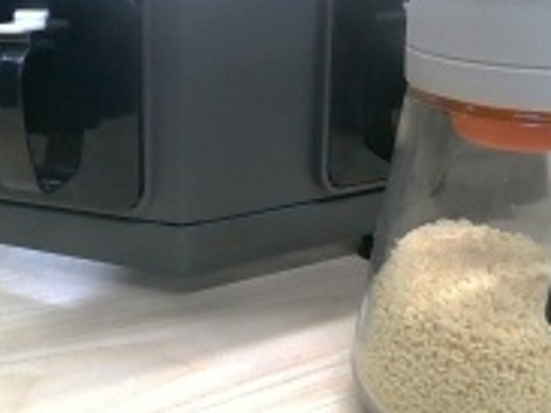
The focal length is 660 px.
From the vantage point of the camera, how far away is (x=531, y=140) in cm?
15.3

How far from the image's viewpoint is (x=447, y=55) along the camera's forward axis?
15.4 centimetres

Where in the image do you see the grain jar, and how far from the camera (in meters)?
(492,245), 0.161 meters

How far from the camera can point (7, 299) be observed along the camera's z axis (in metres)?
0.245

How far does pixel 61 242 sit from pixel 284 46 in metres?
0.115

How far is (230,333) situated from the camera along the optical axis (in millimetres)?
235

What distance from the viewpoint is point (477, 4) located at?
0.146m

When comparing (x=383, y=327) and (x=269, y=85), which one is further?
(x=269, y=85)

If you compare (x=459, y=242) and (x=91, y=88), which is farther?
(x=91, y=88)

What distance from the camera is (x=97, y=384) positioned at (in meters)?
0.200

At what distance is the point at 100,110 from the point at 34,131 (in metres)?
0.025

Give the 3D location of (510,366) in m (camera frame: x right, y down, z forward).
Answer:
(0.053, 0.037, 0.166)

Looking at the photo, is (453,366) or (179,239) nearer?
(453,366)

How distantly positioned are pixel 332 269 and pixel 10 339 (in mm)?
136

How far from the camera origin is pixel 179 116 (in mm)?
222

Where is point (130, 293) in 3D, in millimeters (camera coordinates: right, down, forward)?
(-57, 34, 256)

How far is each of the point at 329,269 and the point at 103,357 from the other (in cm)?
11.1

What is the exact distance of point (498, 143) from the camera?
0.155m
